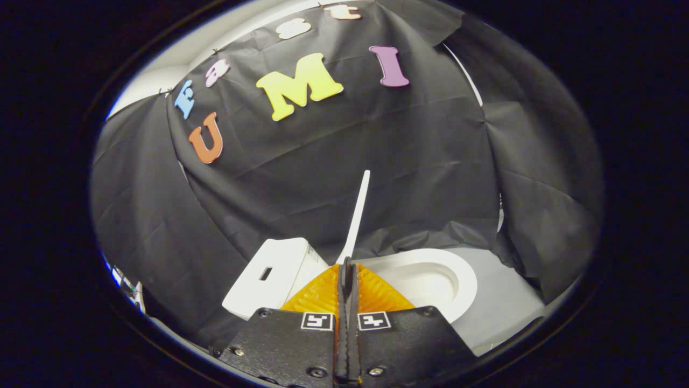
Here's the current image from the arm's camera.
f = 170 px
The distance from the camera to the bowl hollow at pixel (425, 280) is 16.3 inches.
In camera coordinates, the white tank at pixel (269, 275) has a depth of 16.4 inches.
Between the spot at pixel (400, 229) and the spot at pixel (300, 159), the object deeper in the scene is the spot at pixel (400, 229).
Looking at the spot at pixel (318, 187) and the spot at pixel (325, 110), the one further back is the spot at pixel (318, 187).
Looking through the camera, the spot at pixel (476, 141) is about 28.2 inches away.
